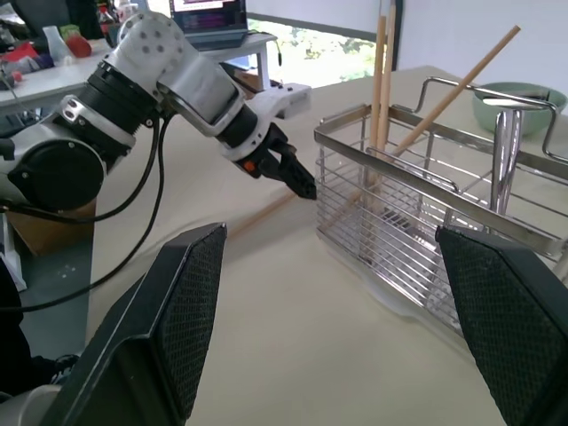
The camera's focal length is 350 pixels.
1. Please report the distance between the lens and the surface at x=301, y=258.
36.5 cm
2. Can you tell how far the surface at x=454, y=343 is from the camera?
27.6 cm
3. Which of the surface at x=161, y=395 and the surface at x=55, y=120 is at the front, depth-wise?
the surface at x=161, y=395
4. Quick sanity check: the surface at x=386, y=127 more than 40 cm out from the camera? Answer yes or no.
no
5. Quick one: depth of the surface at x=223, y=96?
30.7 cm
